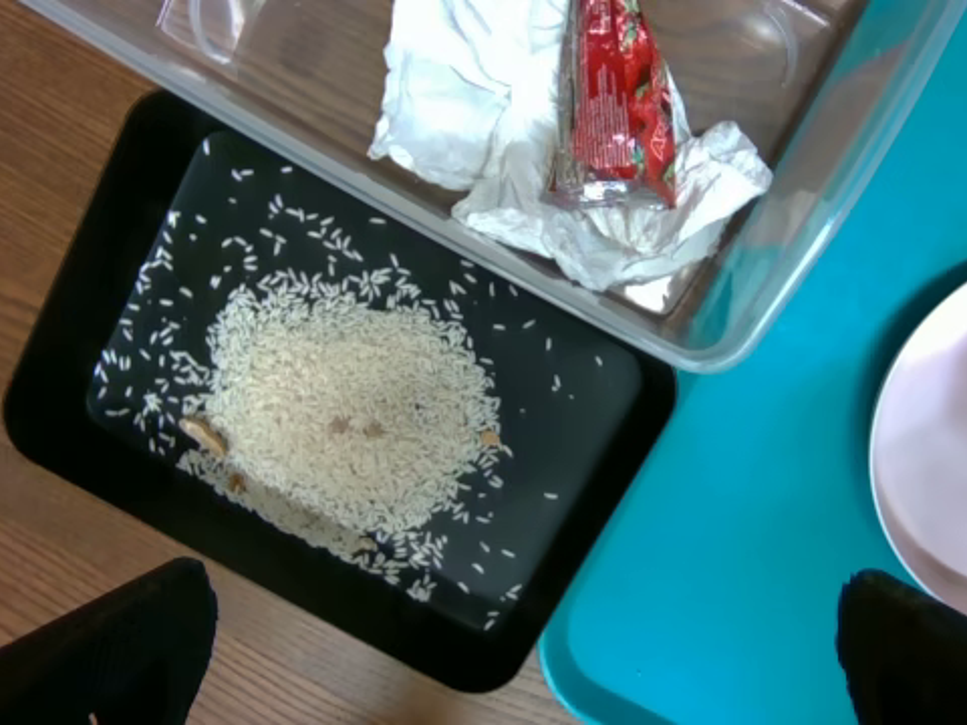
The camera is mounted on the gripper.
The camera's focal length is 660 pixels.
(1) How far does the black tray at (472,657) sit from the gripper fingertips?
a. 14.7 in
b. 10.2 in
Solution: b
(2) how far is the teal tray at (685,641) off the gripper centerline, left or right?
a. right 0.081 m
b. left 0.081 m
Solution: a
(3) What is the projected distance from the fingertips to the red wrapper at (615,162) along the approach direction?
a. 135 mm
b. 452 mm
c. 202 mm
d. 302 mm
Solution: c
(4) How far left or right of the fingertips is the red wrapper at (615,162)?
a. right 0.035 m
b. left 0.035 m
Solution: a
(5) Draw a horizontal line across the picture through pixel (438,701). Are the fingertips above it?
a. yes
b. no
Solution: a
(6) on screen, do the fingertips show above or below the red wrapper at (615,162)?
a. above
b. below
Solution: b
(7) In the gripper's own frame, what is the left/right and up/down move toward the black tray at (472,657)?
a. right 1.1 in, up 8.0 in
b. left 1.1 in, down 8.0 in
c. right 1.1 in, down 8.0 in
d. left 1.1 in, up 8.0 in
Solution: b
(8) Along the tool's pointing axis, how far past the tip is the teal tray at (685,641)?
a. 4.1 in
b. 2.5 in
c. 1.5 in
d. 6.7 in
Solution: d
